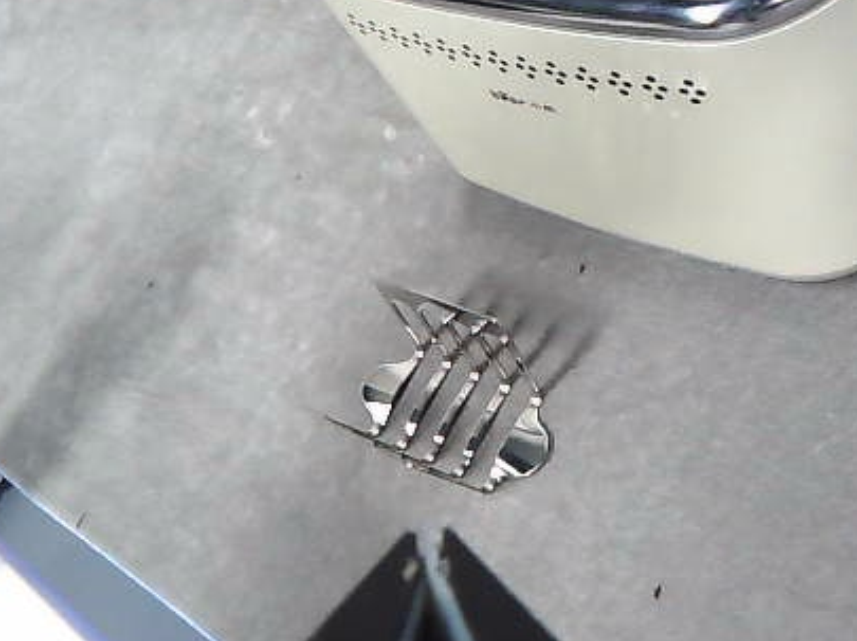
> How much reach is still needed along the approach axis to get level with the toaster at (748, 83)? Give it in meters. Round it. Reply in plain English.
The axial distance from the jaws to the toaster at (748, 83) is 0.21 meters.
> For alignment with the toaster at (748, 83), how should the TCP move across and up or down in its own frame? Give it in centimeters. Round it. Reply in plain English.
Aligning the claw with the toaster at (748, 83) in the gripper's own frame takes 10 centimeters to the right and 5 centimeters up.
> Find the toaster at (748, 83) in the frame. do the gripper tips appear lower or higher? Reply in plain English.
The gripper tips are lower in the frame.
